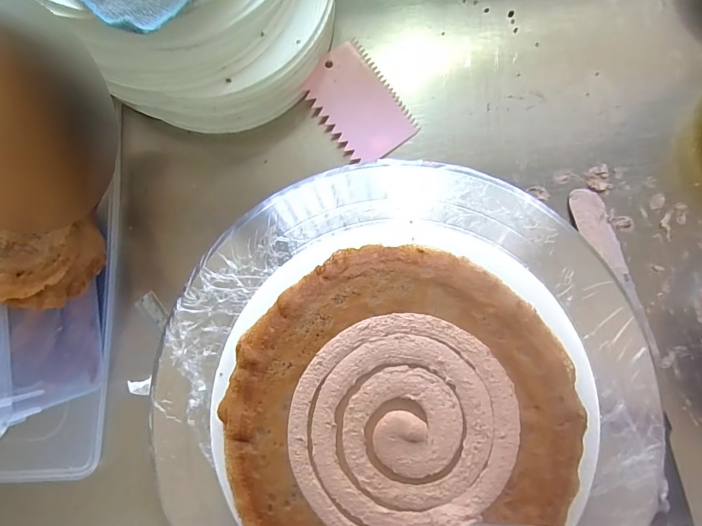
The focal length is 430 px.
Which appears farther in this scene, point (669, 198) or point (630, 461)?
point (669, 198)

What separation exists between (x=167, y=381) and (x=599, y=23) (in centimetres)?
48.3

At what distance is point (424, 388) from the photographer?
211 millimetres

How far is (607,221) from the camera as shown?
14.94 inches

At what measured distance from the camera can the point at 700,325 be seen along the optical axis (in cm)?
37.4

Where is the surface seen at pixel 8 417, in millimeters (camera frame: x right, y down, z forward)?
(-215, 97, 267)

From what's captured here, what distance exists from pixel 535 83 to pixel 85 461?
52.9cm

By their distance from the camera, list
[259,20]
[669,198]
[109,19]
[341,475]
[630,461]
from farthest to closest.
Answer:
[669,198] > [259,20] > [109,19] > [630,461] > [341,475]

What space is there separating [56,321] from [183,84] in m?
0.226

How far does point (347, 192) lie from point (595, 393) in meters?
0.190

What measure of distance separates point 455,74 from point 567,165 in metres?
0.134

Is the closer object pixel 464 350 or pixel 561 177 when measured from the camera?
pixel 464 350

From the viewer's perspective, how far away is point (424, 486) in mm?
207

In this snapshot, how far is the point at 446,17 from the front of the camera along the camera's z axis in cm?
41.2

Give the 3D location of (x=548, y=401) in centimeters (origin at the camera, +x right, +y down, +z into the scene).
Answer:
(9.8, 6.9, 21.1)

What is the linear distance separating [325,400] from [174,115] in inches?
11.80

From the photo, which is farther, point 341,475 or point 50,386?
point 50,386

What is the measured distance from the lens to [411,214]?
26.1cm

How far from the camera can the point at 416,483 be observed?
8.14 inches

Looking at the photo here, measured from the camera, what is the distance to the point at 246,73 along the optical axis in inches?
13.82

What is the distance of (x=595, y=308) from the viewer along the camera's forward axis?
9.81 inches

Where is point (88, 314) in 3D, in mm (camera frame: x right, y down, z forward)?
(-231, 45, 374)

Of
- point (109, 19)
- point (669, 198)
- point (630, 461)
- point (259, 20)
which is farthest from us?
point (669, 198)
